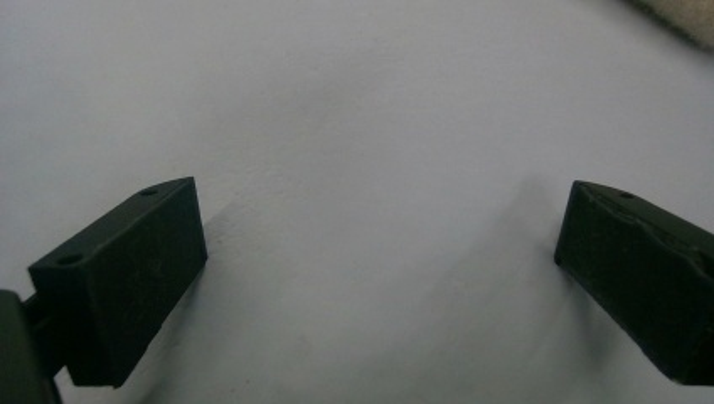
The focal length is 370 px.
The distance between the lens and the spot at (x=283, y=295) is 9.3cm.
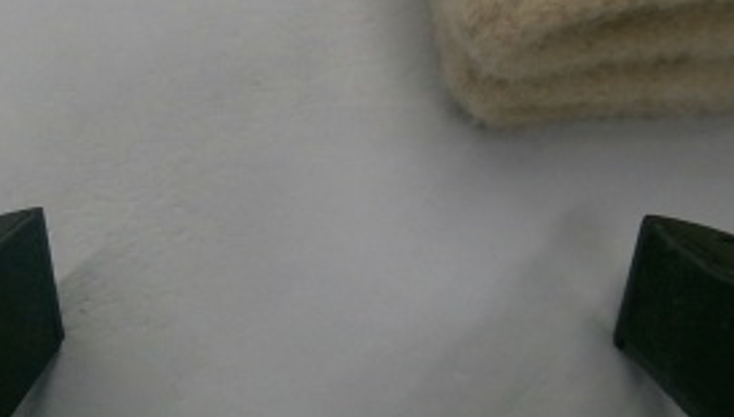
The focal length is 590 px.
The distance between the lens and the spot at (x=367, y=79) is 12.3cm.
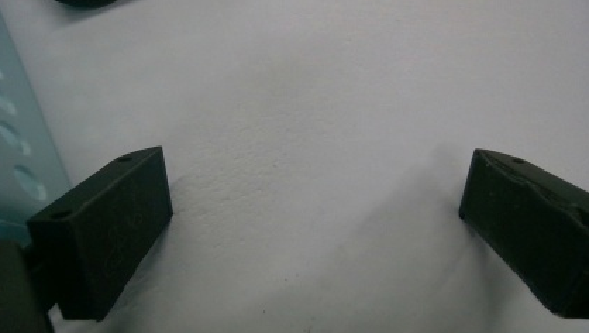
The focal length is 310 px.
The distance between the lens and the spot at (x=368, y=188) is 10.1cm.
